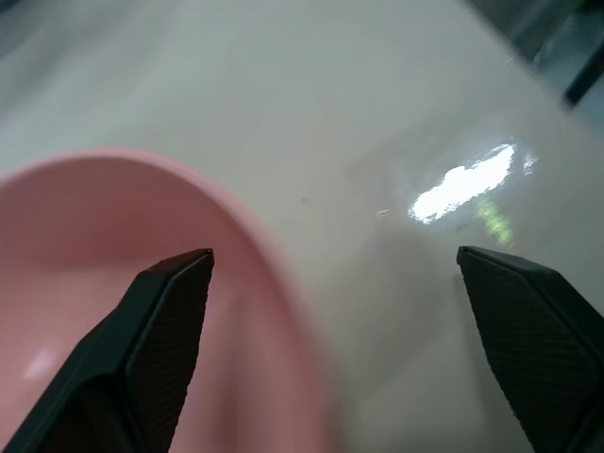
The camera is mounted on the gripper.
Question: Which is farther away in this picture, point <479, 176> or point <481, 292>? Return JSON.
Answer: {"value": "point <479, 176>"}

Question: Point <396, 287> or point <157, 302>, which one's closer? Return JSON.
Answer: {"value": "point <157, 302>"}

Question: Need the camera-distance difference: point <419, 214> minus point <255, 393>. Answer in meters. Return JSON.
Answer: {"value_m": 0.026}

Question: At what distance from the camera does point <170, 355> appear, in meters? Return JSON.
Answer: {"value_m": 0.071}

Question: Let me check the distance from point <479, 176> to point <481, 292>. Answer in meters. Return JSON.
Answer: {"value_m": 0.046}

